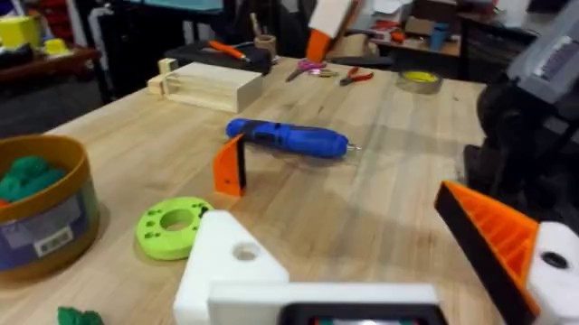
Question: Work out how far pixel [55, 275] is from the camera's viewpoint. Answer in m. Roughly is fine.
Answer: 0.34

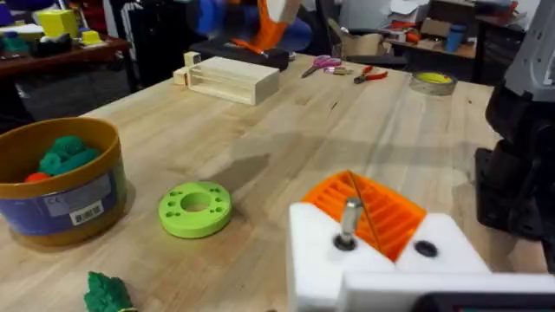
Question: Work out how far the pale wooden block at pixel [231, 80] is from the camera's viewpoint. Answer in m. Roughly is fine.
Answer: 0.69

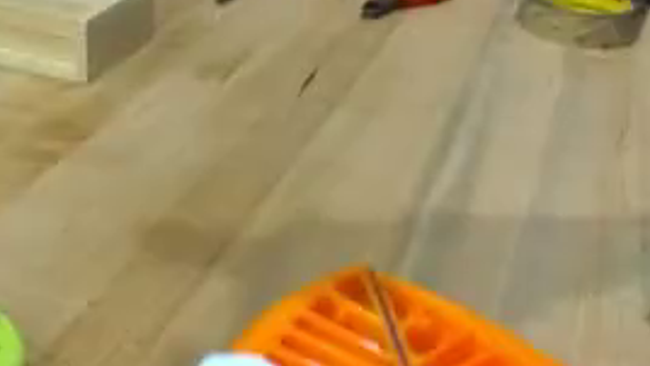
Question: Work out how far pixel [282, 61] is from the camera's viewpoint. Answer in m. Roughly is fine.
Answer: 0.74

